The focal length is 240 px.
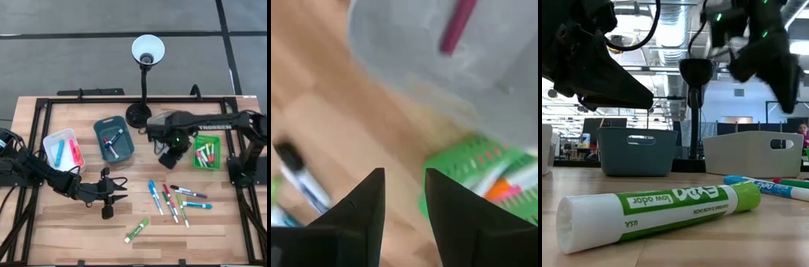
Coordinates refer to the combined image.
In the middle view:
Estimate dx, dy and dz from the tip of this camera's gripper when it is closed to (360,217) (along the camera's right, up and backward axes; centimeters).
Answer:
(-1.2, -0.3, 4.8)

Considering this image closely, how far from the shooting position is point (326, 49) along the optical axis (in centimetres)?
18.0

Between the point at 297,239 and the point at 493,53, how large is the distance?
202mm

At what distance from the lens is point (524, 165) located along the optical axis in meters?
0.25

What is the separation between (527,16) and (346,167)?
19.8 centimetres

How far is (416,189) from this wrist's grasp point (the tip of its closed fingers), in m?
0.15

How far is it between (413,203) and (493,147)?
4.22 inches

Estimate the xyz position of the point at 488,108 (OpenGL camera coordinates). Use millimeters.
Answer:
(65, 19, -194)

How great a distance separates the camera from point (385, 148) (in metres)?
0.23

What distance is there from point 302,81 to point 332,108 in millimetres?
33

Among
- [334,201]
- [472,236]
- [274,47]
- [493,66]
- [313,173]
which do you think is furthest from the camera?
[334,201]

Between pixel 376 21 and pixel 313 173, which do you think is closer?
pixel 376 21

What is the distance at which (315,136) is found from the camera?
0.21 metres

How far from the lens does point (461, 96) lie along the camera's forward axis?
0.698ft

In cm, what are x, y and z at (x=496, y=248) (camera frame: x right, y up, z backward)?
(1.9, -2.4, -5.3)

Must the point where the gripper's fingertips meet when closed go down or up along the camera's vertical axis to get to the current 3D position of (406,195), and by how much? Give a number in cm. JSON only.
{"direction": "down", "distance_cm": 4.8}

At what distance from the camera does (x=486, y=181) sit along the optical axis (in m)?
0.24

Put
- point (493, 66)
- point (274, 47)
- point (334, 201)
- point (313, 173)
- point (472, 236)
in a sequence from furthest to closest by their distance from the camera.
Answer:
point (334, 201)
point (313, 173)
point (493, 66)
point (274, 47)
point (472, 236)

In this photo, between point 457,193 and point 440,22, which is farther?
point 440,22

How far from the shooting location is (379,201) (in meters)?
0.08

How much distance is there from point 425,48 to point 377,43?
0.04m

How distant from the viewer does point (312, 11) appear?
16.6cm

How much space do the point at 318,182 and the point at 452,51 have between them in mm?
176

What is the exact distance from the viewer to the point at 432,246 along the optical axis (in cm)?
30.9

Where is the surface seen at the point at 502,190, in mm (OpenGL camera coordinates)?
(99, -58, -254)

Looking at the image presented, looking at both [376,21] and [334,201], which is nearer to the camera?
[376,21]

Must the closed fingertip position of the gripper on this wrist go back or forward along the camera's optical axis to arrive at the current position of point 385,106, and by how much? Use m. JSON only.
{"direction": "forward", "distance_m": 0.100}
